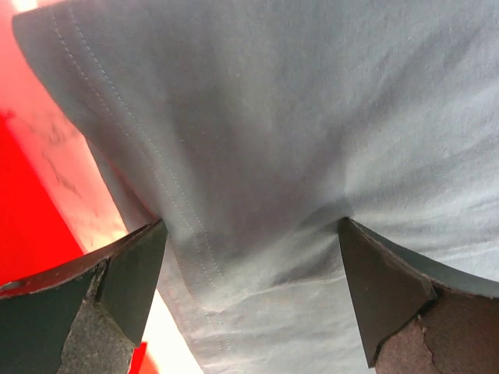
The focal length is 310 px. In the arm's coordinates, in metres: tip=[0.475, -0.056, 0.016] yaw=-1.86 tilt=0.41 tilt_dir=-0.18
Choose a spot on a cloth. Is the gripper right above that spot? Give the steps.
Cloth: at (253, 122)
Spot straight below the gripper: (250, 221)
Offset right in the image ≈ 0.002 m
Offset up in the image ≈ 0.050 m
Image right, in the arm's axes = (cos(yaw), sin(yaw)) = (cos(-1.86), sin(-1.86)) = (-0.285, -0.958)
Image up, in the arm's axes = (-sin(yaw), cos(yaw)) = (0.958, -0.285)
Move = offset right × image right + offset up × image up = 0.002 × (-0.285, -0.958) + 0.050 × (0.958, -0.285) = (0.047, -0.016) m
Target = tip + move = (0.475, -0.056) + (0.047, -0.016) = (0.522, -0.072) m
Distance to move = √(0.047² + (-0.016)²) = 0.050 m
Lined up (within 0.02 m)? 0.050 ≥ 0.02, so no
